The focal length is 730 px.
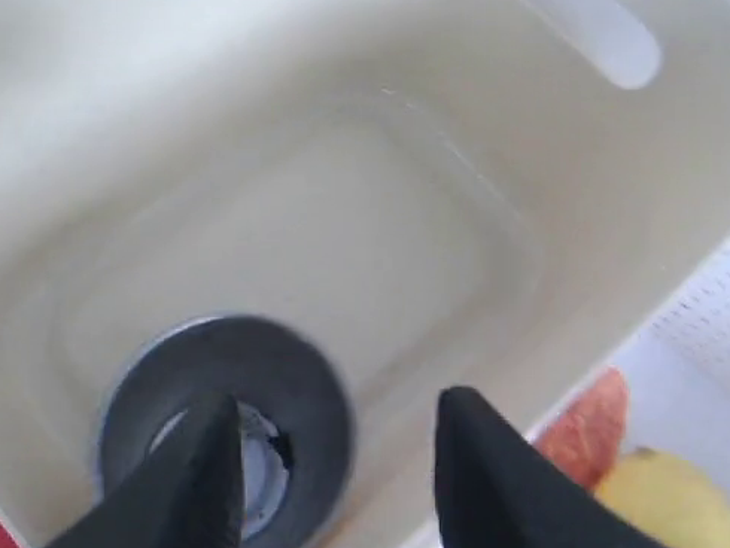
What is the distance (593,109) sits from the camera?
10.87 inches

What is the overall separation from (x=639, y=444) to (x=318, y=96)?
20.5 cm

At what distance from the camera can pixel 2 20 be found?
0.184m

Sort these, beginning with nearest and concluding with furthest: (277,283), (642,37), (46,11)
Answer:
(46,11), (642,37), (277,283)

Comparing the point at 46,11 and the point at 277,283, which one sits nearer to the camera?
the point at 46,11

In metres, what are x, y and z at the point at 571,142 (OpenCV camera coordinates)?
(0.081, -0.052, 0.294)

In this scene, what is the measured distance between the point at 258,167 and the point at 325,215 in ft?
0.123

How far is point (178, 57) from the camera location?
0.817ft

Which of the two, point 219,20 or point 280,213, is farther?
point 280,213

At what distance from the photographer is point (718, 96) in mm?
225

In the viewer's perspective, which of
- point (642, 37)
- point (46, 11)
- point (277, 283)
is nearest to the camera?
point (46, 11)

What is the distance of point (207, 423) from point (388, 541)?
0.279 ft

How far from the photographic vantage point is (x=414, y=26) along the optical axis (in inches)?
12.20

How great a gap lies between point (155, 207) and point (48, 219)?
4.9 cm

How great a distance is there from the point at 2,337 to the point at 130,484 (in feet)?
0.761

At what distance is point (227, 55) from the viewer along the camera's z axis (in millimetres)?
271

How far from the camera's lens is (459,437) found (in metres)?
0.103

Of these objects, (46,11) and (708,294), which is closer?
(46,11)

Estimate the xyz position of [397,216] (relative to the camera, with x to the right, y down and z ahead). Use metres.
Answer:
(0.014, -0.026, 0.332)

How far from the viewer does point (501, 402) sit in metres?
0.217

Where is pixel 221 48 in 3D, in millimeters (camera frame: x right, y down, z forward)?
(-53, -83, 265)

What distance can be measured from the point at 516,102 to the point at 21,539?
0.771 feet

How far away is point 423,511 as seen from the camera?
17.8cm
